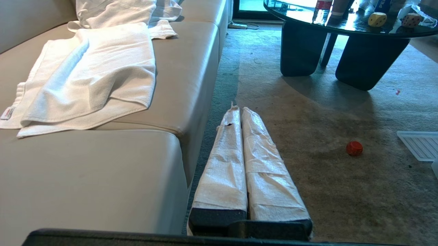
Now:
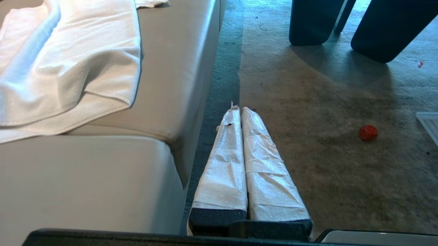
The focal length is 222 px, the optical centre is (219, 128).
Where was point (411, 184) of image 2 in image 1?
[397, 193]
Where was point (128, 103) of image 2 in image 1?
[145, 105]
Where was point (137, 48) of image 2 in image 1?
[153, 66]
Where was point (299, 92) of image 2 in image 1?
[291, 115]
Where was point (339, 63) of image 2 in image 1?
[326, 91]
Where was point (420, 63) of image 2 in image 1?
[397, 91]
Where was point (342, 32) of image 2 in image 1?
[327, 66]
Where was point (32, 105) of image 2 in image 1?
[67, 106]
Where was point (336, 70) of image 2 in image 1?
[323, 97]
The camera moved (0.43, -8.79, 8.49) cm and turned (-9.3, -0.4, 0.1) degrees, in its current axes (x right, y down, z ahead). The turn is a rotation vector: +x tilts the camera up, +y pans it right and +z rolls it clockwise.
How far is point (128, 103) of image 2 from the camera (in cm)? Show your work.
Same point in image 1: (145, 105)
Lens distortion: small
With the camera's turn undone = (145, 105) rotated by (9.3, 0.4, -0.1) degrees = (144, 68)
Parallax in y = 68 - 103 = -35 px
Pixels from centre = 68 - 128 = -60 px
Depth = (focal length * move down - pixels from centre * move ahead) / parallax = (222 * (-8.79) - (-60) * 8.49) / (-35) = (-1951.38 - (-509.4)) / (-35) = -1441.98 / (-35) = 41.2 cm
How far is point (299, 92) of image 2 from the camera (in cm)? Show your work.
Same point in image 1: (291, 115)
Lens distortion: small
With the camera's turn undone = (291, 115) rotated by (9.3, 0.4, -0.1) degrees = (294, 78)
Parallax in y = 78 - 92 = -14 px
Pixels from centre = 78 - 128 = -50 px
Depth = (focal length * move down - pixels from centre * move ahead) / parallax = (222 * (-8.79) - (-50) * 8.49) / (-14) = (-1951.38 - (-424.5)) / (-14) = -1526.88 / (-14) = 109.1 cm
